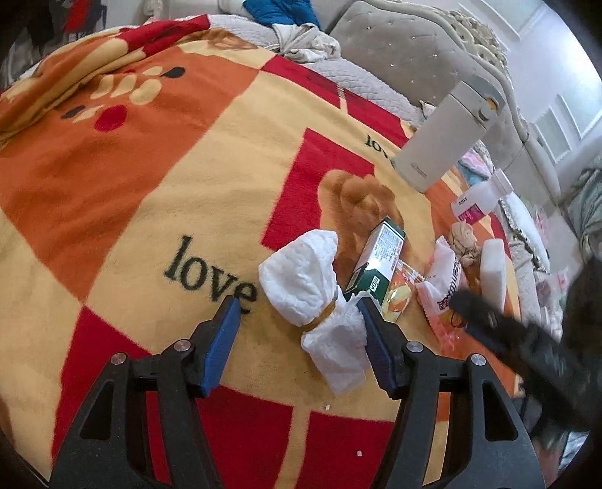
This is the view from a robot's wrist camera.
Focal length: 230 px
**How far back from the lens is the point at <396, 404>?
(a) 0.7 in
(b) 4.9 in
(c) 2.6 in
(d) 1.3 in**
(b) 4.9 in

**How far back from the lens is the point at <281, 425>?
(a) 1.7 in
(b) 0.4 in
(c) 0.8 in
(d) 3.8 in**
(d) 3.8 in

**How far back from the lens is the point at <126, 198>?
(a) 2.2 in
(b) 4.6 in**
(b) 4.6 in

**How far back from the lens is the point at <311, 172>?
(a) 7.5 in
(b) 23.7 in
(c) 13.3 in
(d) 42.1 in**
(a) 7.5 in

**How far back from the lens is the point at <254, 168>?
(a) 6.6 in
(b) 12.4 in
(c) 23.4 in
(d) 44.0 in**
(a) 6.6 in

